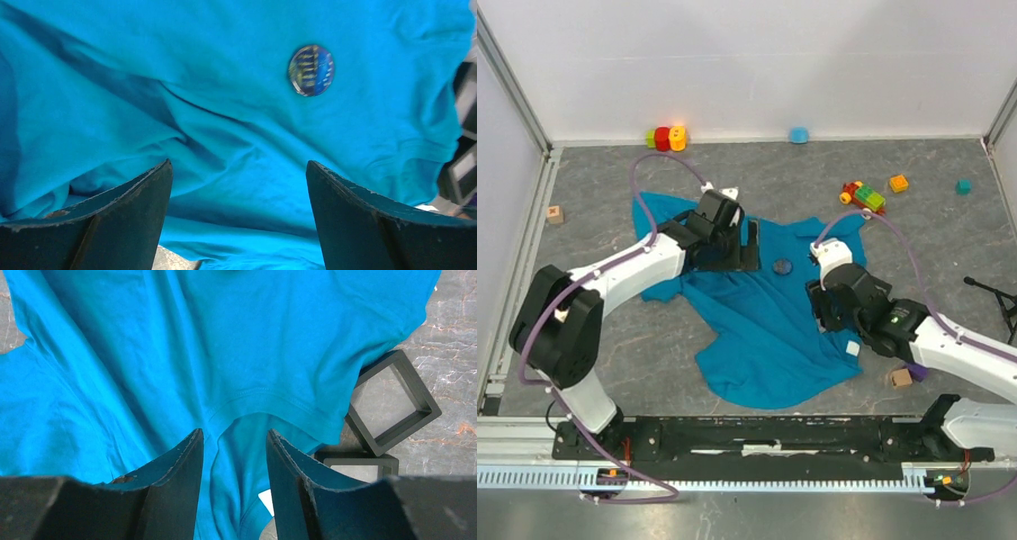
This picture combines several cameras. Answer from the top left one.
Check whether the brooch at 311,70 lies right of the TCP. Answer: yes
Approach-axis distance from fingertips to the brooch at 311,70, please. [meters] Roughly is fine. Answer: ~0.10 m
